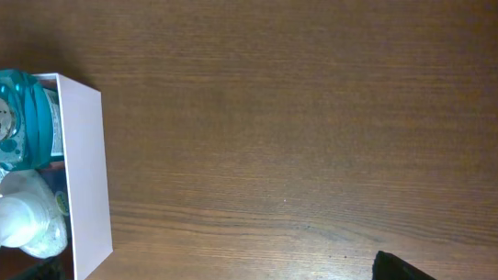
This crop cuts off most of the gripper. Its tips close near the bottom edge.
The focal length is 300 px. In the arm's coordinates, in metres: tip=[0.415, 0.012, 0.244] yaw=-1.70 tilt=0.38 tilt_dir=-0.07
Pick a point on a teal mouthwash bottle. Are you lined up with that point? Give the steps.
Teal mouthwash bottle: pixel (6, 117)
Spot straight below the gripper: (214, 184)
Gap right in the image: about -0.139 m
Gap up in the image: about 0.061 m
Image right, in the arm's axes = (cos(yaw), sin(yaw)) = (cos(-1.70), sin(-1.70)) = (-0.129, -0.992)
Image up, in the arm's axes = (-sin(yaw), cos(yaw)) = (0.992, -0.129)
Move = gap right * image right + gap up * image up = -0.139 * (-0.129, -0.992) + 0.061 * (0.992, -0.129) = (0.078, 0.130) m
Target = tip + move = (0.415, 0.012) + (0.078, 0.130) = (0.493, 0.142) m
Length of the move = sqrt(0.078^2 + 0.130^2) = 0.152 m
Lined up (within 0.02 m)? 0.152 >= 0.02, so no
